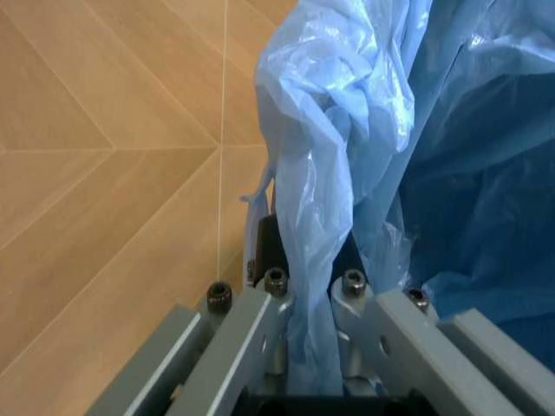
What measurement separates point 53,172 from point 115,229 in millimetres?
161

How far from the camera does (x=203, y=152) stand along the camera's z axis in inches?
21.60

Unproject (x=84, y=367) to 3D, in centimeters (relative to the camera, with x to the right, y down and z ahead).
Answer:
(-27.8, 17.1, 40.4)

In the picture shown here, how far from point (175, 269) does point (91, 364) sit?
0.497 ft

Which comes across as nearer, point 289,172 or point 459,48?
point 289,172

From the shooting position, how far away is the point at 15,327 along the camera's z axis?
418mm

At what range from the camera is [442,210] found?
225 millimetres

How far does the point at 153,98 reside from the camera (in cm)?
59.1

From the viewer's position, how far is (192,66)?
0.630m

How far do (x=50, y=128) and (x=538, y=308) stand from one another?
0.739m

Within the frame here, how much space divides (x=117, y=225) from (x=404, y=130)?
0.501 metres

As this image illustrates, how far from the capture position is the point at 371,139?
0.351 feet

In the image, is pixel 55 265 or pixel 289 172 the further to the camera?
pixel 55 265

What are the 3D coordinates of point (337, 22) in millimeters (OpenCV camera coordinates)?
(20, -45, 89)

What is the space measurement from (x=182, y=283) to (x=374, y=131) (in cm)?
41.4

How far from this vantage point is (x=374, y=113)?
10.0 cm

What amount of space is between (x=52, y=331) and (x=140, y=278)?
13.3cm

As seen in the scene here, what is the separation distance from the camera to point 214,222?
497 millimetres

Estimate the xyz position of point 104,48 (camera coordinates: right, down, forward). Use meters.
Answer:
(-0.392, -0.277, 0.634)

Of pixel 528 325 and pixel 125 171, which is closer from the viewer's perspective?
pixel 528 325

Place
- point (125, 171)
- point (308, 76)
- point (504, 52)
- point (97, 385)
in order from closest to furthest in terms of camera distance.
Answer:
point (308, 76) < point (504, 52) < point (97, 385) < point (125, 171)

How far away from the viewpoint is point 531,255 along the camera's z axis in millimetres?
188

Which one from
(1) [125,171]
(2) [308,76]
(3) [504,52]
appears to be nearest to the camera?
(2) [308,76]
